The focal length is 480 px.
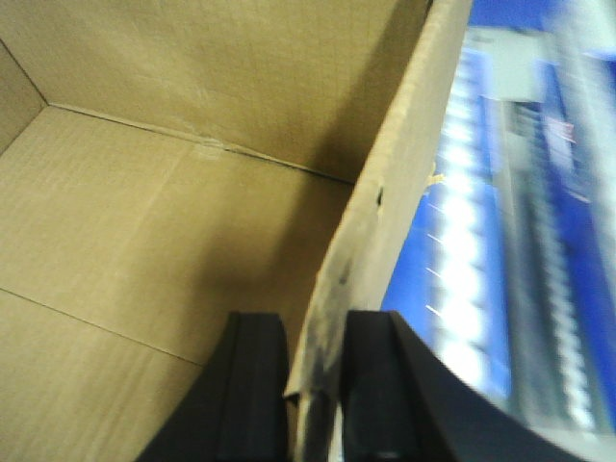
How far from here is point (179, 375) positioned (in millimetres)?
285

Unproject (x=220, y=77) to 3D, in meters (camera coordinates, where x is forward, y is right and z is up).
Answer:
(0.305, -0.055, 0.088)

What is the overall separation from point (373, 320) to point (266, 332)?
0.02 metres

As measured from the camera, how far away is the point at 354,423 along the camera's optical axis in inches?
3.15

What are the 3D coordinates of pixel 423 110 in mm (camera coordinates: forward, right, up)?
(159, 39, 35)

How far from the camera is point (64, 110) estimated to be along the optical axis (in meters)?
0.40

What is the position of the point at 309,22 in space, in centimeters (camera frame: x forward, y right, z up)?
(25.2, 0.1, 10.1)

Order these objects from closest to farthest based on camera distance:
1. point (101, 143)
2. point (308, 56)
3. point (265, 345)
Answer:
point (265, 345)
point (308, 56)
point (101, 143)

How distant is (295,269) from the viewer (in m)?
0.32

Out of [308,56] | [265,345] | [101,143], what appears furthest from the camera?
[101,143]

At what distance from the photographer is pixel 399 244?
0.27 metres

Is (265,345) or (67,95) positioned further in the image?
(67,95)

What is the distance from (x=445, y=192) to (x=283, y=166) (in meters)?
0.15

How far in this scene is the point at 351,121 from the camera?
300 mm

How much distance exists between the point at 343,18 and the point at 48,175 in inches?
10.23

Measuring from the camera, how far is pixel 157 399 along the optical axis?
278mm

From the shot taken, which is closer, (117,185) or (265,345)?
(265,345)

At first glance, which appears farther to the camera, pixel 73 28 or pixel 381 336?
pixel 73 28

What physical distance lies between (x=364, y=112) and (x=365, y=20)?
6.6cm

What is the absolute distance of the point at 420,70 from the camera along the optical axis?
0.14 meters

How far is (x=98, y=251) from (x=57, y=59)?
146 millimetres

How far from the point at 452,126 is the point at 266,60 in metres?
0.25

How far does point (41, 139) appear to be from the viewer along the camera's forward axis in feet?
1.28
